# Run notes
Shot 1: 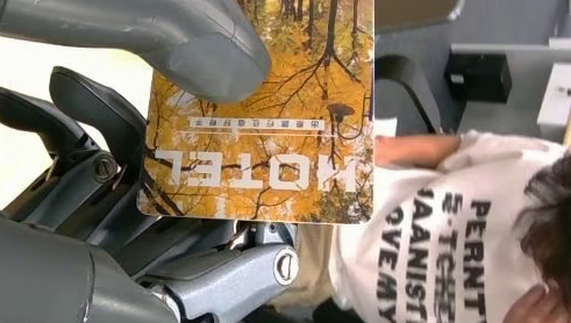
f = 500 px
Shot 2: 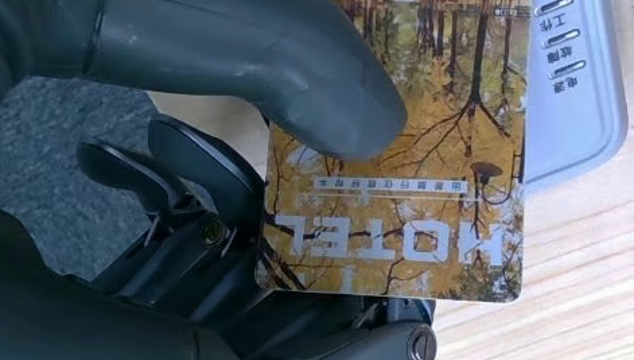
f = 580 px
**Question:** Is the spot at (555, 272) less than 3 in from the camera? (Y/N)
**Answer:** N

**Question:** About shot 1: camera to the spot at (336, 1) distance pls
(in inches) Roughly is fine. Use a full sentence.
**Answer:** The estimated depth of the spot at (336, 1) from the camera is 5 in.

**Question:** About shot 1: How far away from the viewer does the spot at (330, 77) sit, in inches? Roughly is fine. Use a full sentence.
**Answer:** The estimated depth of the spot at (330, 77) from the camera is 5 in.

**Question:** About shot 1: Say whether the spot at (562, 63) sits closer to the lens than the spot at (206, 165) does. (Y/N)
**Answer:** N

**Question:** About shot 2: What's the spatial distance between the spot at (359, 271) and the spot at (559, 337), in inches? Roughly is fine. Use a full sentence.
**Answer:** The 3D distance between the spot at (359, 271) and the spot at (559, 337) comes to 5 in.

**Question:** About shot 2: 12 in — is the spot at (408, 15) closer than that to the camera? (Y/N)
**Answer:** Y

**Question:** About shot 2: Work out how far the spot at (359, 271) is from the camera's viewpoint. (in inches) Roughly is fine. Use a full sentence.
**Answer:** The spot at (359, 271) has a depth from the camera of 5 in.

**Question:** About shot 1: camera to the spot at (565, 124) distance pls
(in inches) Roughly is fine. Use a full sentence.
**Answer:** In camera coordinates, the spot at (565, 124) has a depth of 102 in.

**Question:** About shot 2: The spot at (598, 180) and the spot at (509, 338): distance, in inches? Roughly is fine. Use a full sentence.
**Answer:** The 3D distance between the spot at (598, 180) and the spot at (509, 338) comes to 3 in.

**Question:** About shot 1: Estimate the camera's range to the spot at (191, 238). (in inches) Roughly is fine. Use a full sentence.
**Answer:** Looking through the camera, the spot at (191, 238) is about 5 in away.

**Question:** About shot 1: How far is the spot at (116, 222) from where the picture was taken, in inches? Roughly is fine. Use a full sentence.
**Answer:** The estimated depth of the spot at (116, 222) from the camera is 5 in.

